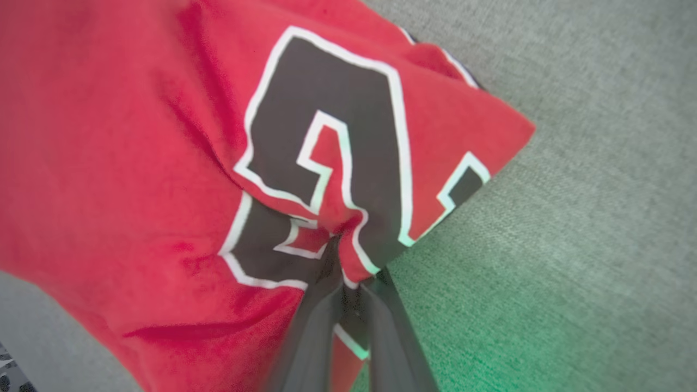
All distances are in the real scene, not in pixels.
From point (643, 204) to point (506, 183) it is 4.2cm.
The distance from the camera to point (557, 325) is 7.9cm.
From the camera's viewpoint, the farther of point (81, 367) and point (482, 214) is point (81, 367).
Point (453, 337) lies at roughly 8.4cm from the camera.
